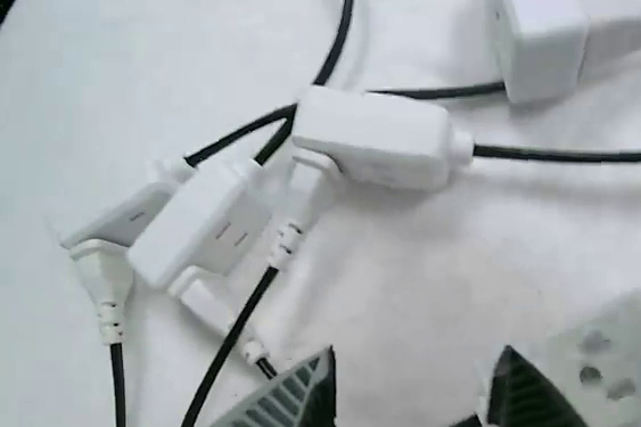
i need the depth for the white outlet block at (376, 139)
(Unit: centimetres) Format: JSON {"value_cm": 14.3}
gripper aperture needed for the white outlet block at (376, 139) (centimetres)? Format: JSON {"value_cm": 2.6}
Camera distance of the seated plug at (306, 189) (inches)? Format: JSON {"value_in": 6.0}
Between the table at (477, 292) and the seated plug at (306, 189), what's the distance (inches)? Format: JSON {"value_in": 2.3}
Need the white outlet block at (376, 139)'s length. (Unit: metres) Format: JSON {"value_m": 0.051}
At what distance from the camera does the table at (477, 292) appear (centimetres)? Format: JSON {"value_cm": 14.7}
